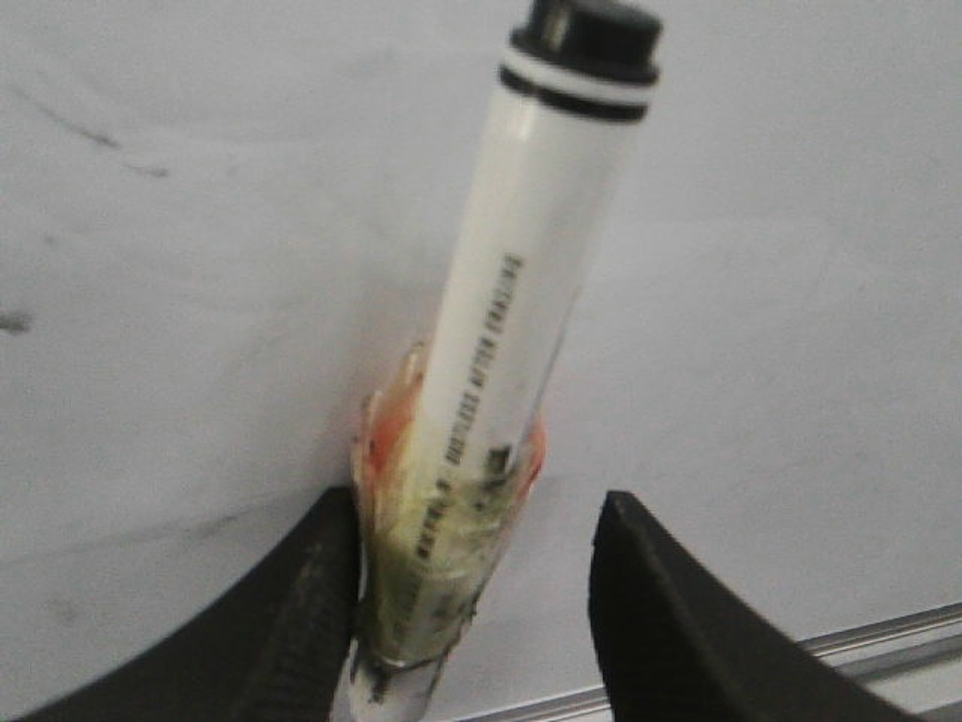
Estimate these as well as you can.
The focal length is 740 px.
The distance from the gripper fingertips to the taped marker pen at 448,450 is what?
Around 0.031 metres to the taped marker pen at 448,450.
